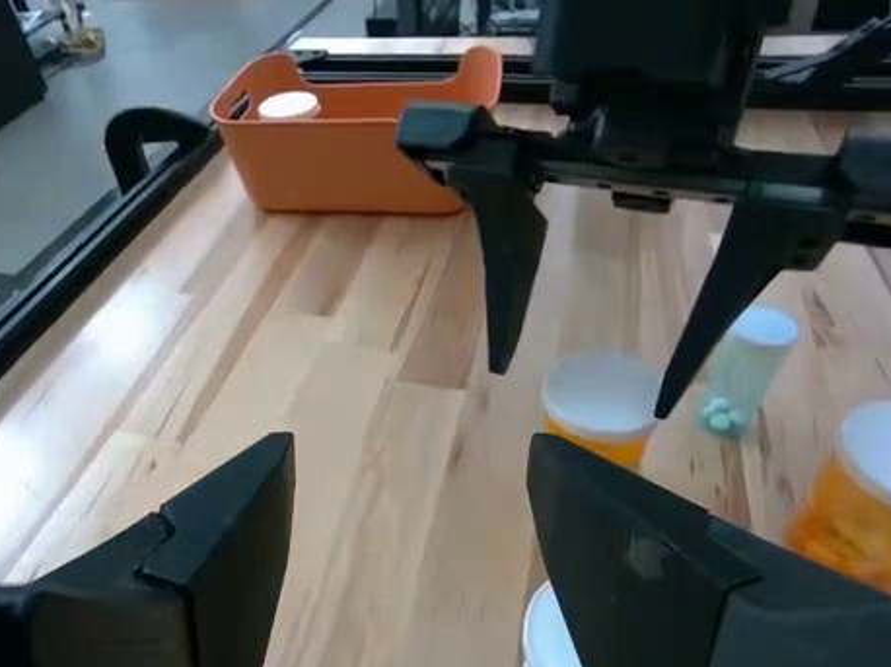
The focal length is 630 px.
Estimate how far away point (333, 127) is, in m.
0.415
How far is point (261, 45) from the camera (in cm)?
336.2
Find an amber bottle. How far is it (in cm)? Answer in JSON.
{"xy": [607, 397], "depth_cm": 23.8}
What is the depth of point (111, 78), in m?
3.261
